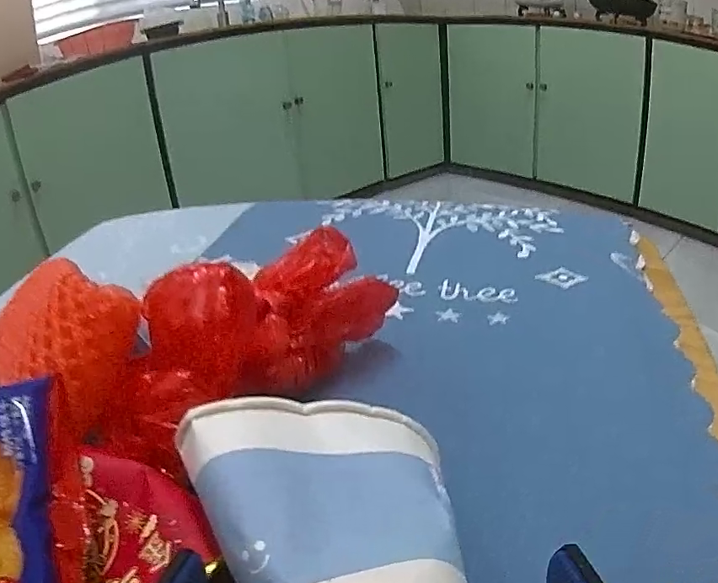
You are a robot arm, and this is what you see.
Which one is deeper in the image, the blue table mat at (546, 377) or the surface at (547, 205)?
The surface at (547, 205)
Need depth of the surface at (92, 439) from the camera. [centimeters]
Roughly 15.7 cm
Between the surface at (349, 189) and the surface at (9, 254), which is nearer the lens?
The surface at (9, 254)
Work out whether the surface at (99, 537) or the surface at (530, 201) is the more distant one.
The surface at (530, 201)
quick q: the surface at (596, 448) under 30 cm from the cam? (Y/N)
Y
